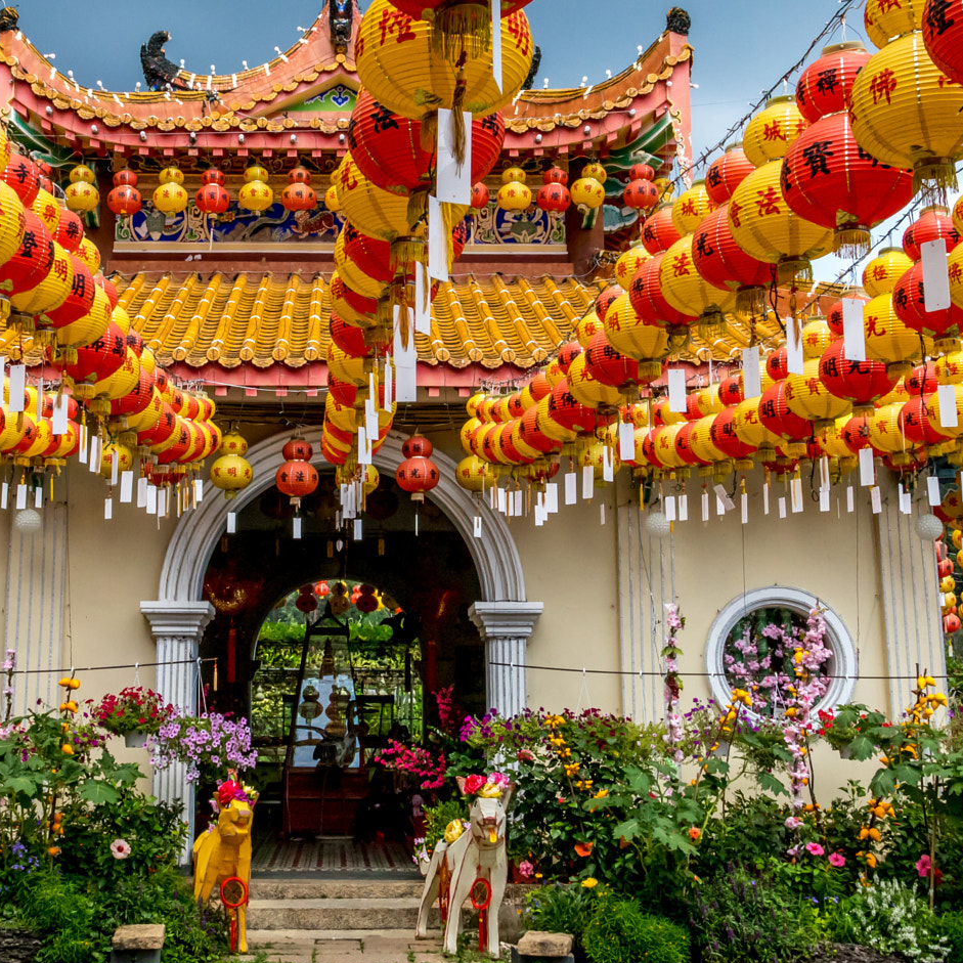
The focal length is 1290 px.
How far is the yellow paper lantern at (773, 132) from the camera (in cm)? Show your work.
Endpoints: (744, 155), (800, 110)
Actual size ≈ 29.3 cm
Size in the image = √((800 − 744)² + (155 − 110)²) = 72 px
Depth = focal length × actual size ÷ size in the image = 1290 × 29.3 ÷ 72 = 525.0 cm
